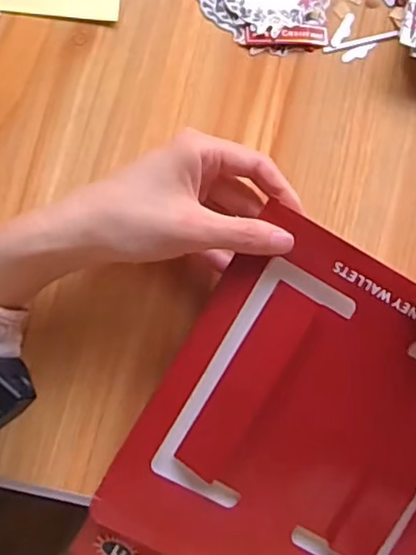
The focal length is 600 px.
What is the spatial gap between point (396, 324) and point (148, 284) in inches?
6.06

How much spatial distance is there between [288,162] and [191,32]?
0.111m

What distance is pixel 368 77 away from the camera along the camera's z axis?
0.410m

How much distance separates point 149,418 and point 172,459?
0.096ft

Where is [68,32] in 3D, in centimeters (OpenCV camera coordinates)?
(-9.2, -16.3, 39.7)

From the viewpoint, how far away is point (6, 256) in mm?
313

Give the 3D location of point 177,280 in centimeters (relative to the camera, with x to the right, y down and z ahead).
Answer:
(-1.9, 0.2, 38.3)

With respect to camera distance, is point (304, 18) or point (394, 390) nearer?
point (394, 390)

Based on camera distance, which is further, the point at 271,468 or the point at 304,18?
the point at 304,18

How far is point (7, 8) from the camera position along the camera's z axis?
39.4cm

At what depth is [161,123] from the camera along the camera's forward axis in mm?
397

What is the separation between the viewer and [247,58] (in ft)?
1.323

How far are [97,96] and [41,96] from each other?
0.036m

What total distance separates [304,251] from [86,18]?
21.6 centimetres

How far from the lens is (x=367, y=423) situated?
364 mm

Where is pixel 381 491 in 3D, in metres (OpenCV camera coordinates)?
(0.106, 0.131, 0.370)

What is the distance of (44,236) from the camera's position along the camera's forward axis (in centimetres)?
31.1

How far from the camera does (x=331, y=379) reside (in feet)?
1.176

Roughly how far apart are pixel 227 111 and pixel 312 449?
0.738 ft

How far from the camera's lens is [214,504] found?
0.370m
